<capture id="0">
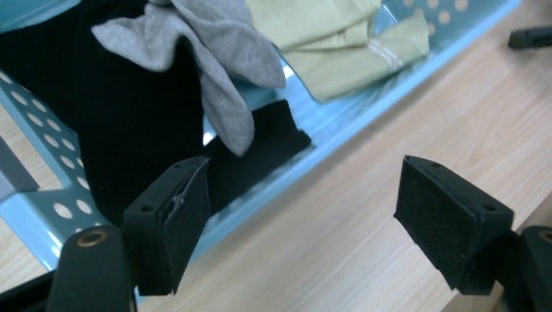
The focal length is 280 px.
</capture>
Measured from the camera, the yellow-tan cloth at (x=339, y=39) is 22.5 cm away.
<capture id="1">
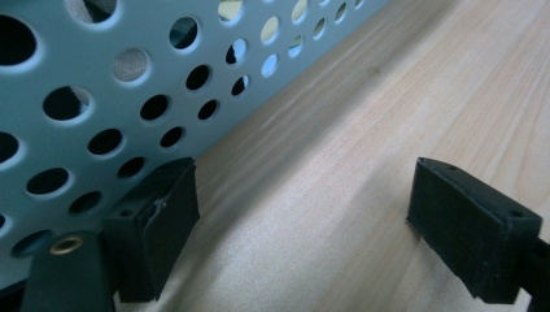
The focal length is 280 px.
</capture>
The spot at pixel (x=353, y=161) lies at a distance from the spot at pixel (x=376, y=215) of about 2.3 cm.
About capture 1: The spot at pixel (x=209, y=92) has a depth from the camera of 9.4 cm.
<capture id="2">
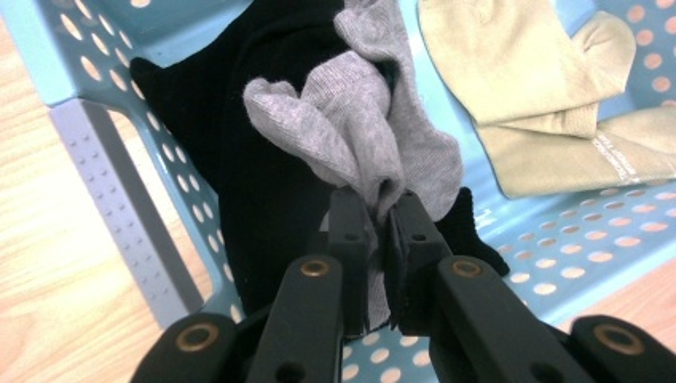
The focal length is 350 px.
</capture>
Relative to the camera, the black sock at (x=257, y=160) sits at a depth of 17.9 cm.
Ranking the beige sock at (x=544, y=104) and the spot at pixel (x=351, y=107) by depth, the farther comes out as the beige sock at (x=544, y=104).
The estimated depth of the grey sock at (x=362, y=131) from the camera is 10.6 cm.
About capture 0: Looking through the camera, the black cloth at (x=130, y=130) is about 19.0 cm away.
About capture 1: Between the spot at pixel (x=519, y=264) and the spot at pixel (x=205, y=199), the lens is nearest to the spot at pixel (x=519, y=264).
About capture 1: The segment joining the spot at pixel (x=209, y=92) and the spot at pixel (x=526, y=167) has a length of 12.8 cm.
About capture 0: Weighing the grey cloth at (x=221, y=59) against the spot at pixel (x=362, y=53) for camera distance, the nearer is the grey cloth at (x=221, y=59).
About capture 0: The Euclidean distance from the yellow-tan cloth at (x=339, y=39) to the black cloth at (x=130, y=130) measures 17.0 cm.
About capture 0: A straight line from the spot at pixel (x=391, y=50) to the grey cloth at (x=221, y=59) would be 12.4 cm long.
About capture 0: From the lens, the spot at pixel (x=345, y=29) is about 22.4 cm away.
